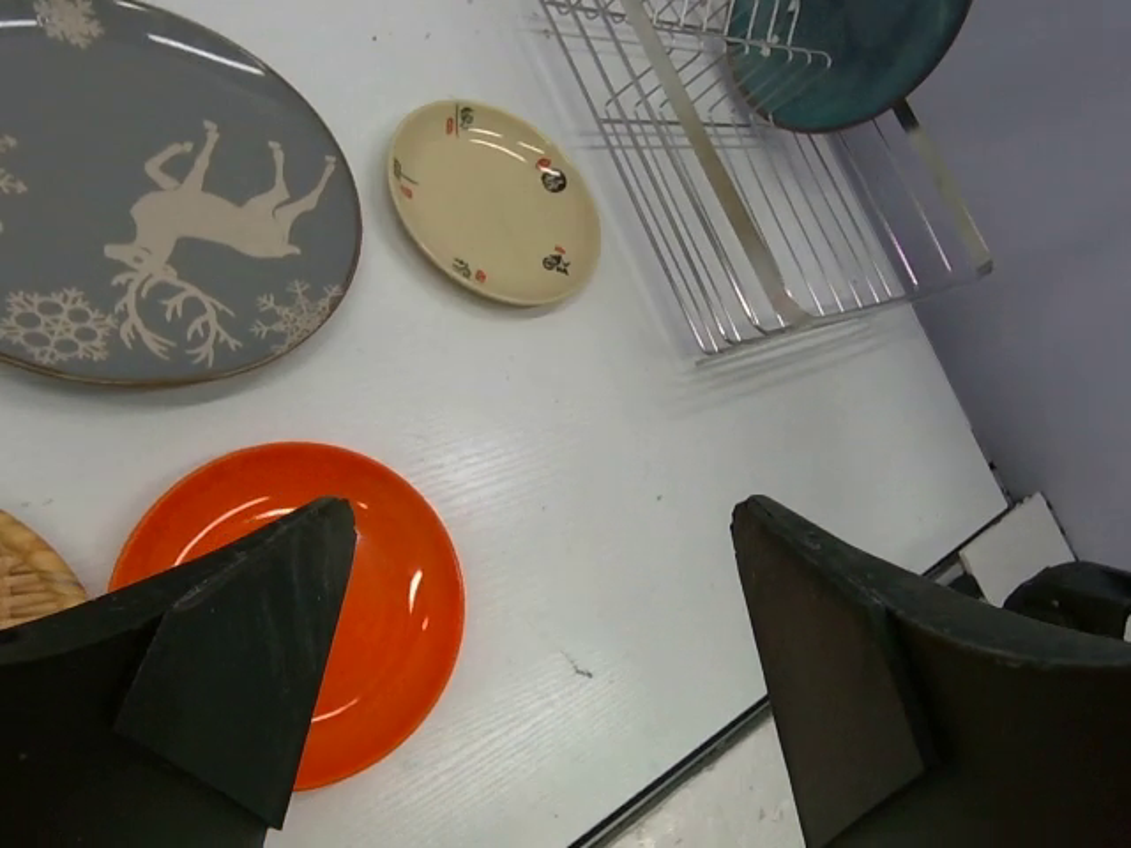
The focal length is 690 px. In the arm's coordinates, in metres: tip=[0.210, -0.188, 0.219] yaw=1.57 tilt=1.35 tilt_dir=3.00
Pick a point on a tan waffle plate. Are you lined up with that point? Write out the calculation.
Tan waffle plate: pixel (22, 569)
Spot straight below the gripper: (313, 632)
Gap right in the image ≈ -0.112 m
Gap up in the image ≈ 0.013 m
Image right, in the arm's axes = (cos(yaw), sin(yaw)) = (cos(1.57), sin(1.57)) = (0.001, 1.000)
Image up, in the arm's axes = (-sin(yaw), cos(yaw)) = (-1.000, 0.001)
Move = gap right * image right + gap up * image up = -0.112 * (0.001, 1.000) + 0.013 * (-1.000, 0.001) = (-0.013, -0.112) m
New position = tip + move = (0.210, -0.188) + (-0.013, -0.112) = (0.197, -0.300) m
Length of the move = sqrt((-0.013)^2 + (-0.112)^2) = 0.113 m
Lined up (within 0.02 m)? 0.113 >= 0.02, so no
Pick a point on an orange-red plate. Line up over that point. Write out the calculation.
Orange-red plate: pixel (403, 592)
Spot straight below the gripper: (313, 632)
Gap right in the image ≈ 0.039 m
Gap up in the image ≈ 0.022 m
Image right, in the arm's axes = (cos(yaw), sin(yaw)) = (cos(1.57), sin(1.57)) = (0.001, 1.000)
Image up, in the arm's axes = (-sin(yaw), cos(yaw)) = (-1.000, 0.001)
Move = gap right * image right + gap up * image up = 0.039 * (0.001, 1.000) + 0.022 * (-1.000, 0.001) = (-0.022, 0.039) m
New position = tip + move = (0.210, -0.188) + (-0.022, 0.039) = (0.188, -0.149) m
Length of the move = sqrt((-0.022)^2 + 0.039^2) = 0.045 m
Lined up before the move (within 0.02 m)? 0.045 >= 0.02, so no
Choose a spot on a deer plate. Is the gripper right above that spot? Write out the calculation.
Deer plate: pixel (159, 212)
Spot straight below the gripper: (313, 632)
Gap right in the image ≈ -0.103 m
Gap up in the image ≈ 0.189 m
Image right, in the arm's axes = (cos(yaw), sin(yaw)) = (cos(1.57), sin(1.57)) = (0.001, 1.000)
Image up, in the arm's axes = (-sin(yaw), cos(yaw)) = (-1.000, 0.001)
Move = gap right * image right + gap up * image up = -0.103 * (0.001, 1.000) + 0.189 * (-1.000, 0.001) = (-0.189, -0.103) m
New position = tip + move = (0.210, -0.188) + (-0.189, -0.103) = (0.021, -0.291) m
Length of the move = sqrt((-0.189)^2 + (-0.103)^2) = 0.215 m
Lined up (within 0.02 m)? 0.215 >= 0.02, so no
